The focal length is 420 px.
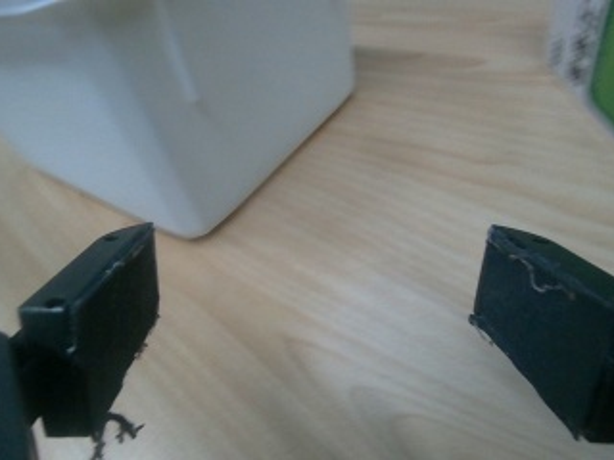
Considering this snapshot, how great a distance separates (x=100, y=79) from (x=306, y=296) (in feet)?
0.364

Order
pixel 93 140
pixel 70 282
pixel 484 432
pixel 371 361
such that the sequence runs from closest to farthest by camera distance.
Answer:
pixel 70 282 < pixel 484 432 < pixel 371 361 < pixel 93 140

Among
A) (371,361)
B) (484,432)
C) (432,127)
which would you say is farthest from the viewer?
(432,127)

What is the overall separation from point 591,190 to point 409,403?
121 mm

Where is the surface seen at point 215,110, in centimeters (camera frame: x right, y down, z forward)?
(-4.0, -5.2, 17.8)

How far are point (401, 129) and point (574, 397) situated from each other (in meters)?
0.188

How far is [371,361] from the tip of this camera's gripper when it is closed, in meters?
0.056

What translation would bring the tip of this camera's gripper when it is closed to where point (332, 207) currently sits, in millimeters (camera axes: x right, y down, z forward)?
(12, -17, 92)

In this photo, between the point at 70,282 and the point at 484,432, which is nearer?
the point at 70,282

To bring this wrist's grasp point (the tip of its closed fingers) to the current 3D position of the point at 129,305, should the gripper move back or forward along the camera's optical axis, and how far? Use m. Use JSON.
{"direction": "back", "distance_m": 0.030}

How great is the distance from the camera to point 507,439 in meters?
0.123

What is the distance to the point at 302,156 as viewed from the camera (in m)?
0.241

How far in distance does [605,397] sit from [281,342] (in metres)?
0.108

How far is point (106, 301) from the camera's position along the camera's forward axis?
0.237 ft

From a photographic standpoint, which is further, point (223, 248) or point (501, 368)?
point (223, 248)

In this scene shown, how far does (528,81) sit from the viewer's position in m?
0.249

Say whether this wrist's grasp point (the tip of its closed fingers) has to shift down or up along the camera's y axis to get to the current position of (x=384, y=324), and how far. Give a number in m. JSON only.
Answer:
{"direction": "down", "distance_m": 0.028}

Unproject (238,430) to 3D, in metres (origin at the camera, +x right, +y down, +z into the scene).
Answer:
(-0.023, 0.067, 0.138)

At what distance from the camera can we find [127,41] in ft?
0.444

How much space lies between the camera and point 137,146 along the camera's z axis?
159 mm

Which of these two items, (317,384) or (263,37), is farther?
(263,37)

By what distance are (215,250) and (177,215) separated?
2.6 cm

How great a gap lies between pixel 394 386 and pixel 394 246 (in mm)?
62

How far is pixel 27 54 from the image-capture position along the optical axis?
149 mm

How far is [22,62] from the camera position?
15.7 cm

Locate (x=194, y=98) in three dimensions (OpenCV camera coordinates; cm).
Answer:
(-4.5, -5.3, 16.5)

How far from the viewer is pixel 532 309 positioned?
0.265ft
